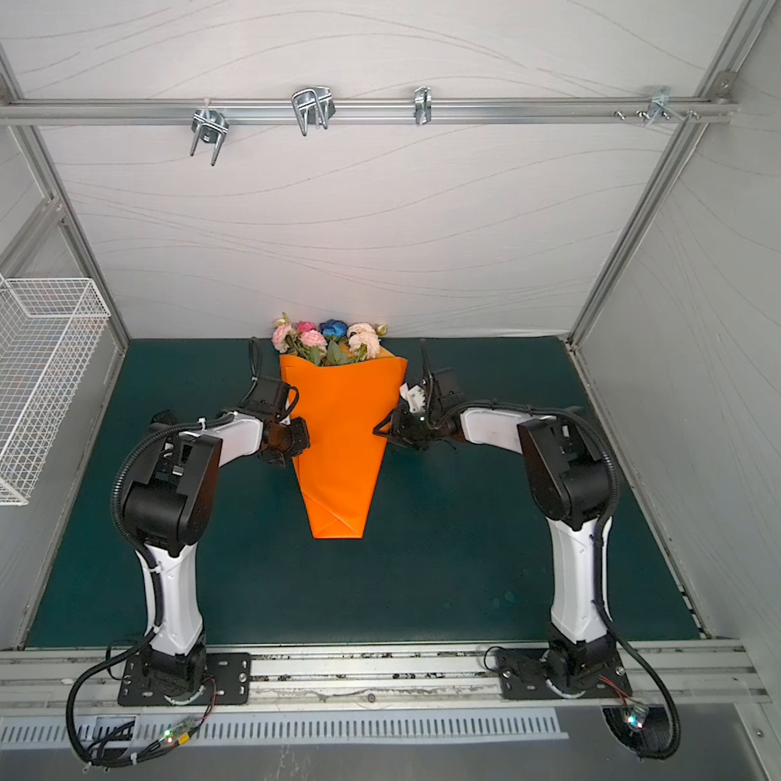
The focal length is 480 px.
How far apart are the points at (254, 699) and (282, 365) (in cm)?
65.5
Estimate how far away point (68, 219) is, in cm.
97.1
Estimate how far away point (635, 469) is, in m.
1.058
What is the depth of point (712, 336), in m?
0.839
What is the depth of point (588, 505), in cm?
58.4
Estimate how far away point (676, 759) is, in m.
0.693
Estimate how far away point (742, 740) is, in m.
0.715
